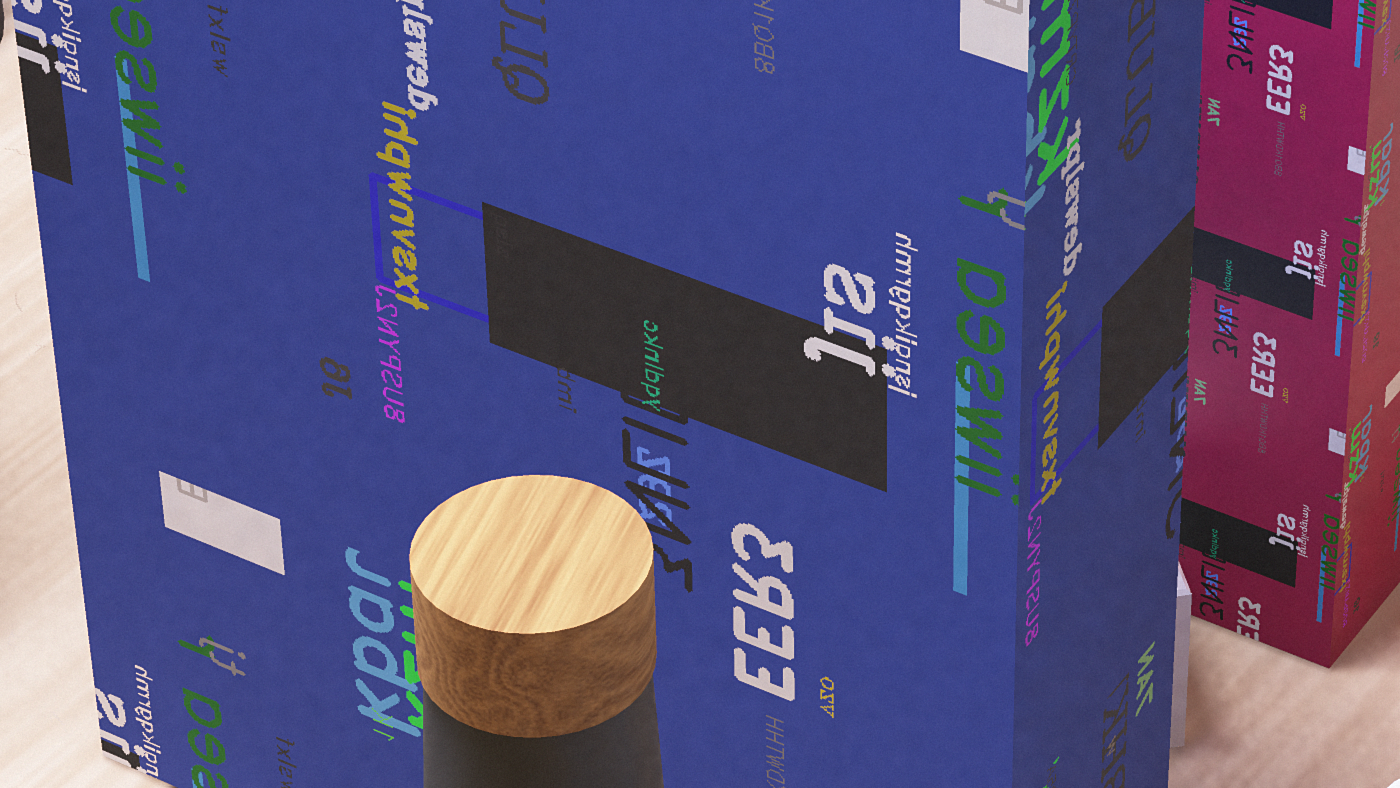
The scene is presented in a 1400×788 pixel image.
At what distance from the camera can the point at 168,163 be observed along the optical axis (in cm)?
87.6

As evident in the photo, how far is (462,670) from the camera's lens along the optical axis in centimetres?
66.0

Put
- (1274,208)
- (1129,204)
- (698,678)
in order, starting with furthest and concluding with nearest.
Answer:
(1274,208) → (698,678) → (1129,204)

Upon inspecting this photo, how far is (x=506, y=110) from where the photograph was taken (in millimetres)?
825

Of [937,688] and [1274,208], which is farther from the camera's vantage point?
[1274,208]

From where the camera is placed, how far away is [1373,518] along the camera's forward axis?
98.3 centimetres

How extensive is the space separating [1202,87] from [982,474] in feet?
0.46

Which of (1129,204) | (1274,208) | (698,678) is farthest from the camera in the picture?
(1274,208)

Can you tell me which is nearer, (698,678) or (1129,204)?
(1129,204)

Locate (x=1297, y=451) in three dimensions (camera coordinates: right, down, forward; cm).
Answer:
(10.6, 1.0, 96.4)

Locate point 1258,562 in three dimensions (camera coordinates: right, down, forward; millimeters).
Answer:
(102, 31, 985)

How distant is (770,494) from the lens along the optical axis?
841 mm

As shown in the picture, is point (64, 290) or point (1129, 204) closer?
point (1129, 204)

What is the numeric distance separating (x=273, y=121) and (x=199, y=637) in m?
0.12

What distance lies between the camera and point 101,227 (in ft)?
2.93

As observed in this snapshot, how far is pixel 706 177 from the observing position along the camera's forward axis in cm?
80.9

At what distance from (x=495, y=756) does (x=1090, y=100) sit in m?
0.17

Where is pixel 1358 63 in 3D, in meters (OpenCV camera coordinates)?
(0.110, -0.055, 0.906)

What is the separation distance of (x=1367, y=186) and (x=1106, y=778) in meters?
0.12

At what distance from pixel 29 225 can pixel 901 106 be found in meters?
0.36

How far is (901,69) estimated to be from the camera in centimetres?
77.5

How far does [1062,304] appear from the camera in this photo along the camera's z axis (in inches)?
31.55

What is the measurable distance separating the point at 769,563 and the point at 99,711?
172 millimetres
